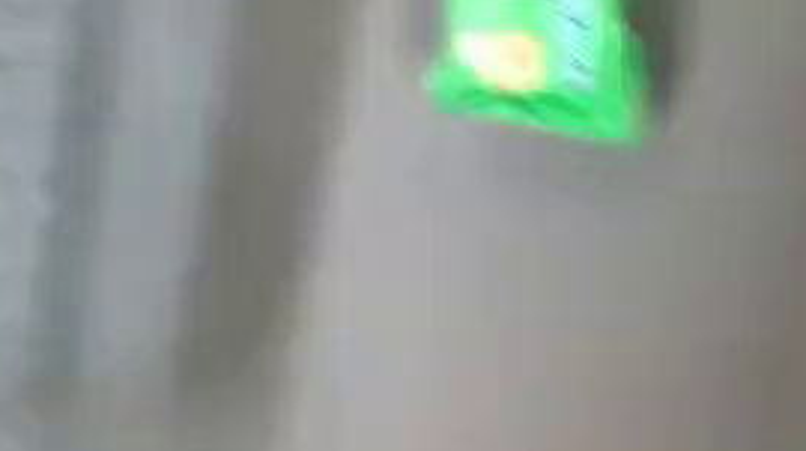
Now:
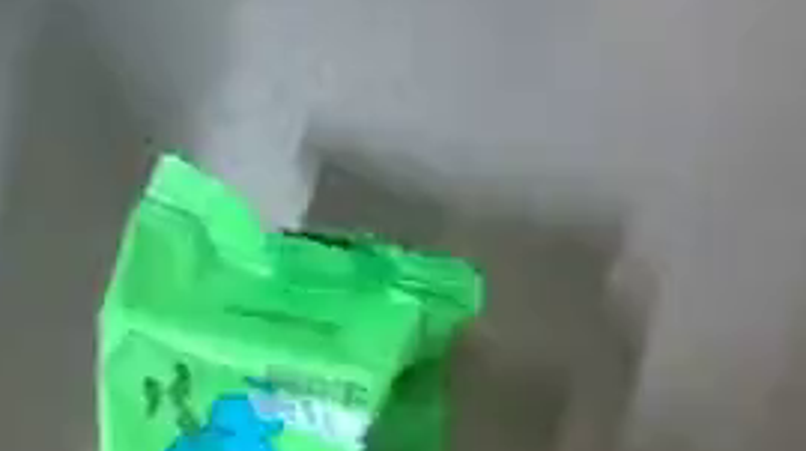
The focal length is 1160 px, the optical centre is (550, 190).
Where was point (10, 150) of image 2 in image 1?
out of view
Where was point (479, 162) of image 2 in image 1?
out of view
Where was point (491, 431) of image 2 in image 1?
out of view
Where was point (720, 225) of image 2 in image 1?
out of view
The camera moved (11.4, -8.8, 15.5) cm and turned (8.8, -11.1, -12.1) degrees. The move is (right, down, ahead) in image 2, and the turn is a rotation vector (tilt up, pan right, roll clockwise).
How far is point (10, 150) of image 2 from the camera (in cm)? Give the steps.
In image 1: out of view, so can't triangulate
Depth by eye ≈ 21.2 cm
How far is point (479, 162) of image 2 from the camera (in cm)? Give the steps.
In image 1: out of view, so can't triangulate
Depth by eye ≈ 18.2 cm
